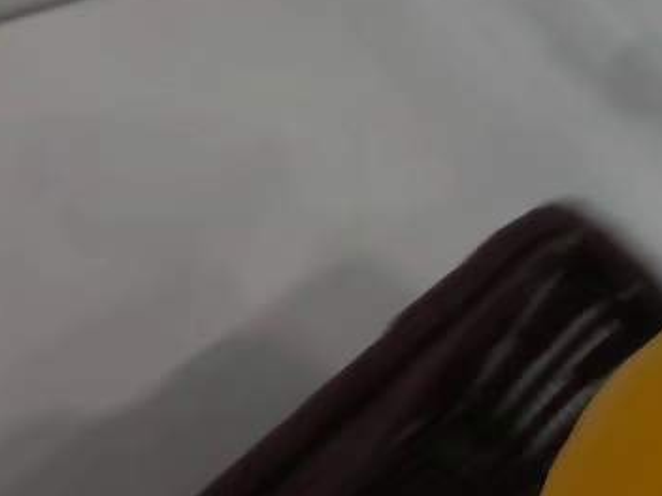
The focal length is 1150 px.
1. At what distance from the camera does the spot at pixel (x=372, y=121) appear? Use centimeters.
63.7 centimeters
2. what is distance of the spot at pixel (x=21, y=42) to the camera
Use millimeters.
552 millimeters
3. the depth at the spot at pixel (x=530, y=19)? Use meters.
0.764 meters
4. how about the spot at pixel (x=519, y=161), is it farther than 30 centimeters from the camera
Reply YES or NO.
YES
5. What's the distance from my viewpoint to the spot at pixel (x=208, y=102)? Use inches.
23.1 inches
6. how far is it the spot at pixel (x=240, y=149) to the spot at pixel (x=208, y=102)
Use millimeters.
31 millimeters
